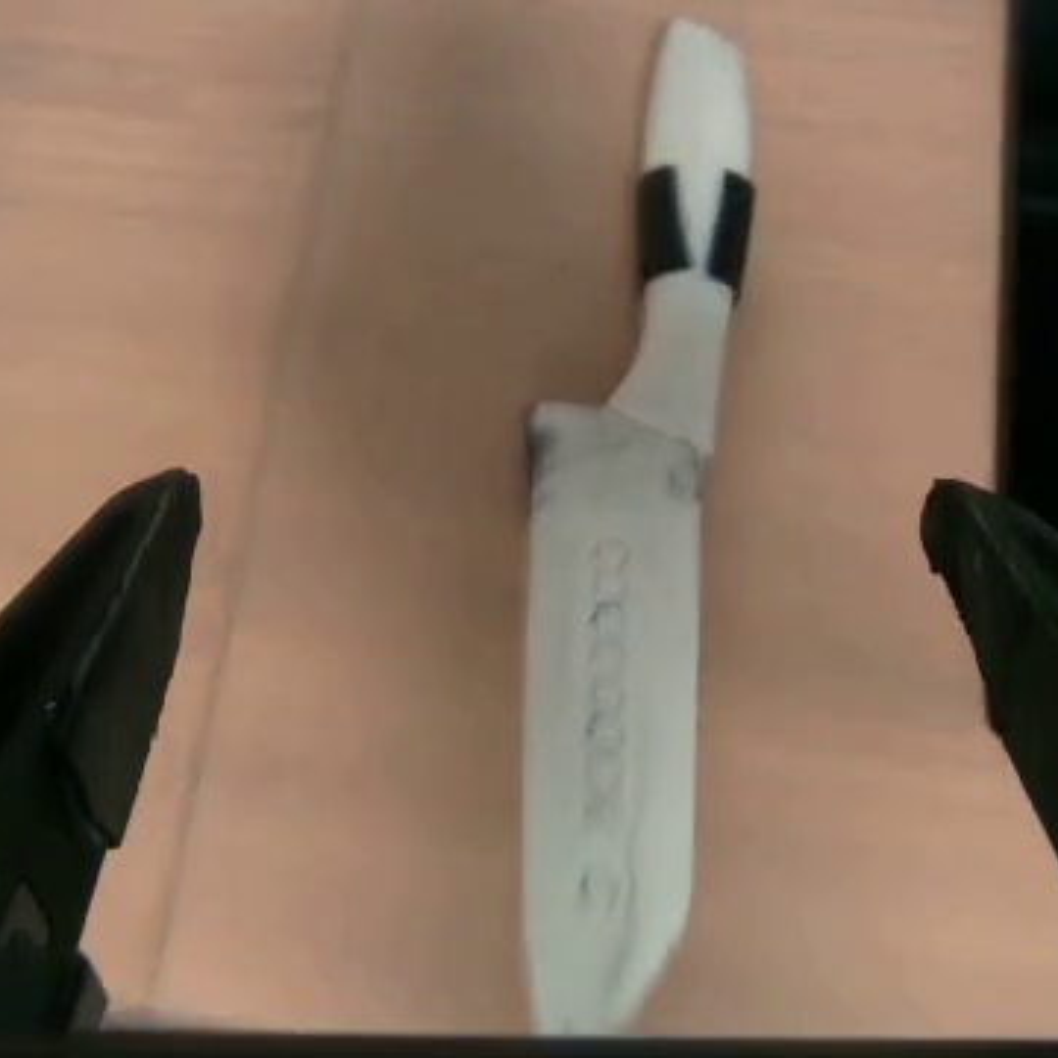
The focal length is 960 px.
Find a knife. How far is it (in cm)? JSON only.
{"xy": [606, 706], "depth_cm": 24.6}
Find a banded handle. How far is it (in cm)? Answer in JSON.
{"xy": [697, 177], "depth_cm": 27.4}
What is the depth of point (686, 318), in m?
0.265
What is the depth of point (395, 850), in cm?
24.8
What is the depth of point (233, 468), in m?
0.271
